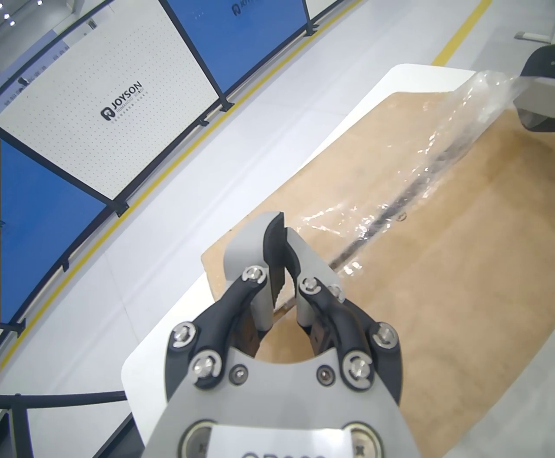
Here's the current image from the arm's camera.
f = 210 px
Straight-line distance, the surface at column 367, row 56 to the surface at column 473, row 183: 88.5in.
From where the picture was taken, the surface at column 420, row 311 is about 5.2in away.
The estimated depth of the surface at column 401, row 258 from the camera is 5.8in.
